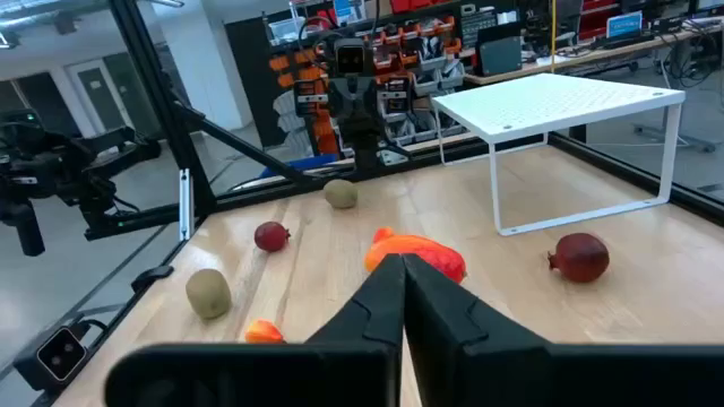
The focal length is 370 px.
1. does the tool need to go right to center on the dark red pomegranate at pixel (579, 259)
yes
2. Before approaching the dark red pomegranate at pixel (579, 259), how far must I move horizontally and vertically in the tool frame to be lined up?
19.5 cm to the right, 11.4 cm down
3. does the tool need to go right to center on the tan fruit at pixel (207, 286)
no
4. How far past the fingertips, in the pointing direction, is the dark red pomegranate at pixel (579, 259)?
roughly 21.1 cm
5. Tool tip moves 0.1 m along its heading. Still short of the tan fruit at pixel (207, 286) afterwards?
yes
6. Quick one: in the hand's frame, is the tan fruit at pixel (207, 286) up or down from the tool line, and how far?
18.6 cm down
